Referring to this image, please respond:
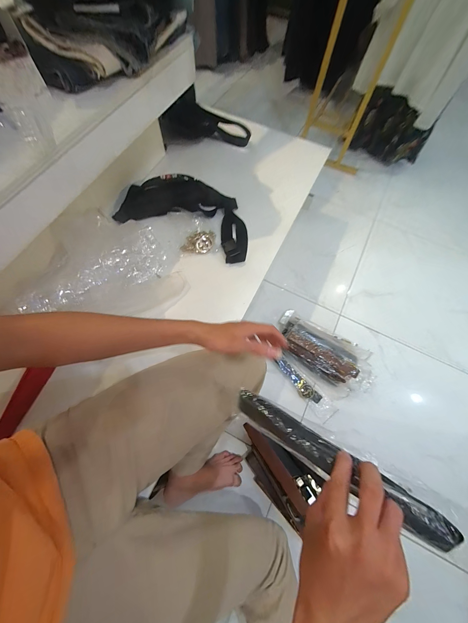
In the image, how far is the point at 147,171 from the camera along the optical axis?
0.847 m

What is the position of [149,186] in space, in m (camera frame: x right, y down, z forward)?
(-0.267, -0.395, 0.754)

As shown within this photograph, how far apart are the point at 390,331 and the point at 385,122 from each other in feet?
3.758

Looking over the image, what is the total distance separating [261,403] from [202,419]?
0.166 m

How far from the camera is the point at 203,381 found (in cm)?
46.3

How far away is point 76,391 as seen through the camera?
55.5 cm

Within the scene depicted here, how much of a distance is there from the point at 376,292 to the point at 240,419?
80.0 cm

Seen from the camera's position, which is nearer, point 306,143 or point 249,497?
point 249,497

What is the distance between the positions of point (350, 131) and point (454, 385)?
125.5 centimetres

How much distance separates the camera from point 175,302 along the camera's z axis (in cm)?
66.6

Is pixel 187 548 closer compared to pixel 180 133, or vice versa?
pixel 187 548

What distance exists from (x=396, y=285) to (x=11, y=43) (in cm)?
137.4

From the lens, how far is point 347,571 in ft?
0.689

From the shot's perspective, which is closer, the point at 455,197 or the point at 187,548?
the point at 187,548

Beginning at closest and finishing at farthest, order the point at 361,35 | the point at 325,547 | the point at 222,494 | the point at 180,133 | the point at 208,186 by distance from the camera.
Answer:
1. the point at 325,547
2. the point at 222,494
3. the point at 208,186
4. the point at 180,133
5. the point at 361,35

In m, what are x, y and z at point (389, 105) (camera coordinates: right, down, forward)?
(0.784, -1.043, 1.203)

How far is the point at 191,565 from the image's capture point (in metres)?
0.384

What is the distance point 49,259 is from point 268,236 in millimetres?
610

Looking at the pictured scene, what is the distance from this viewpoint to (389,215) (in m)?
1.204

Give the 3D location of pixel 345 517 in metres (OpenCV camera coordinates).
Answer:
(0.106, 0.197, 0.227)

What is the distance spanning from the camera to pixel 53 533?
30.4 centimetres

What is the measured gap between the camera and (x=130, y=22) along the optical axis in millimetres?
492

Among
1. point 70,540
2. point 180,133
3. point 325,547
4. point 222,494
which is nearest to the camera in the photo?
point 325,547
